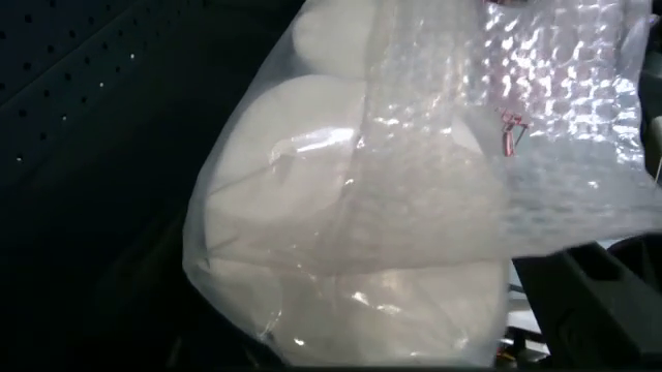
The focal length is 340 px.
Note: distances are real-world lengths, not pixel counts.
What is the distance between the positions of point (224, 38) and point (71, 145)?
176 mm

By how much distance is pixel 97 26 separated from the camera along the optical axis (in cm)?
28.7

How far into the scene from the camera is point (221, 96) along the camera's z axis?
0.32 m

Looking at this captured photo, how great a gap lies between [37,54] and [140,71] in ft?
0.26

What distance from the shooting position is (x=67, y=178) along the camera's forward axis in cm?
26.9

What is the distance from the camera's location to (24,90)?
255 millimetres

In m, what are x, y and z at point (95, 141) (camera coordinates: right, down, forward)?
(-0.197, -0.043, 0.287)

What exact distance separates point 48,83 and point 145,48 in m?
0.09

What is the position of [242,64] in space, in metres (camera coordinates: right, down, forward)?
(-0.087, -0.128, 0.342)

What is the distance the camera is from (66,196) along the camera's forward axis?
0.26 m

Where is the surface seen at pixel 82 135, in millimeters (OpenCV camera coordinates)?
(-208, -47, 288)

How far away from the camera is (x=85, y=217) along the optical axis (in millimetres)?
258

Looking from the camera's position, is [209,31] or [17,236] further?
[209,31]

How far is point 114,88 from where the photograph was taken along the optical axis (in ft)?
1.03

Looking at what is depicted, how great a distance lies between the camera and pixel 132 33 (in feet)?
1.04

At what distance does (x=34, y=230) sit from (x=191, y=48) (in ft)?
0.69

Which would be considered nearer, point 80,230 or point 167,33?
point 80,230

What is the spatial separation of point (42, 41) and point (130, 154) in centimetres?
9.8

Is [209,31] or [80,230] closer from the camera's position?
[80,230]

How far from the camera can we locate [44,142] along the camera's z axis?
0.27 meters
